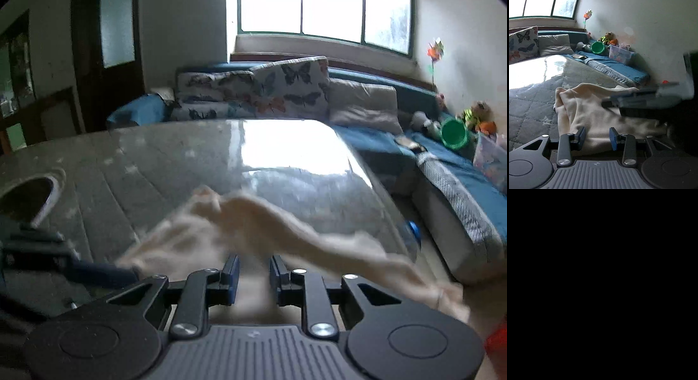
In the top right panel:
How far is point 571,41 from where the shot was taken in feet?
6.400

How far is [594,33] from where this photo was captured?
2.282 meters

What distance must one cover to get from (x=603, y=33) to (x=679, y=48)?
60.01 inches

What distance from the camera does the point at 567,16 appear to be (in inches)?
94.28

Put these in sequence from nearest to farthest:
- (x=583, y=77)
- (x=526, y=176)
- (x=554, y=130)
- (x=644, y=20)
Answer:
1. (x=526, y=176)
2. (x=554, y=130)
3. (x=583, y=77)
4. (x=644, y=20)

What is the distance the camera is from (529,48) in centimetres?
131.5

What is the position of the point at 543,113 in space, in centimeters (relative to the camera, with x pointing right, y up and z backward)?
(-11.9, -3.6, -20.0)

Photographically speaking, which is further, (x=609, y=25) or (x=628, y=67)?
(x=609, y=25)

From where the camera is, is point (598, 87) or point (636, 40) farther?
point (636, 40)

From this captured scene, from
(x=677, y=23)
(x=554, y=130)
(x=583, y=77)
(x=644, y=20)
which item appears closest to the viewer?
(x=554, y=130)

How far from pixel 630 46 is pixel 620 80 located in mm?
909

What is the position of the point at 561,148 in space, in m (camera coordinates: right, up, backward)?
(-0.031, -0.040, -0.073)

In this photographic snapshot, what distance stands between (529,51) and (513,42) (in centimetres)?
31.6

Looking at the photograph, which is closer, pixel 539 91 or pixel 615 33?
pixel 539 91

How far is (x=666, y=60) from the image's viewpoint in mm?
1529

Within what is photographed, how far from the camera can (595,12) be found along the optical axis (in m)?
2.086

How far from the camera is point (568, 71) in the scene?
0.382 meters

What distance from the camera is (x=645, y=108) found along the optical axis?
0.445ft

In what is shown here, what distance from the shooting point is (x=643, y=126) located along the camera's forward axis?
0.668 feet

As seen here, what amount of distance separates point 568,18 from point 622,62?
6.701ft

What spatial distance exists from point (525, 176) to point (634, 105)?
0.142 m

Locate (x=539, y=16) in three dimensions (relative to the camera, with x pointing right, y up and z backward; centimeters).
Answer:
(-140.7, 181.8, -178.5)

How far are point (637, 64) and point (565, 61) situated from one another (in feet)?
5.406
